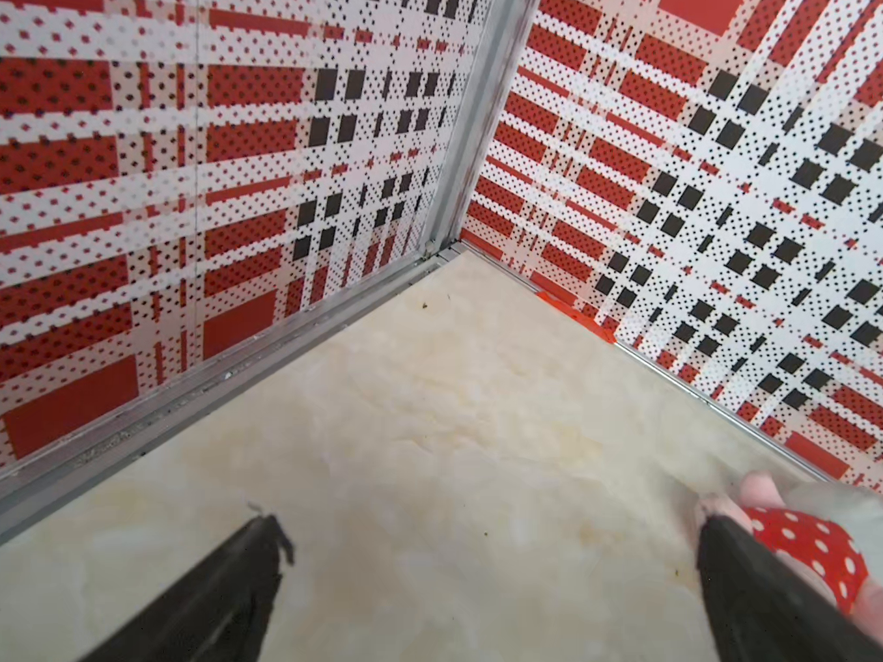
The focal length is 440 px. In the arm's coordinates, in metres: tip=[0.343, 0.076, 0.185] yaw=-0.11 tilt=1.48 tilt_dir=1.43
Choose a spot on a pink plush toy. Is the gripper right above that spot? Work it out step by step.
Pink plush toy: pixel (851, 541)
Spot straight below the gripper: below the image
Gap right in the image ≈ 0.313 m
Gap up in the image ≈ 0.119 m
Image right, in the arm's axes = (cos(yaw), sin(yaw)) = (cos(-0.11), sin(-0.11)) = (0.994, -0.110)
Image up, in the arm's axes = (-sin(yaw), cos(yaw)) = (0.110, 0.994)
Move = gap right × image right + gap up × image up = 0.313 × (0.994, -0.110) + 0.119 × (0.110, 0.994) = (0.324, 0.084) m
Goal = tip + move = (0.343, 0.076) + (0.324, 0.084) = (0.667, 0.160) m
Distance to move = √(0.324² + 0.084²) = 0.335 m
Lined up (within 0.02 m)? 0.335 ≥ 0.02, so no
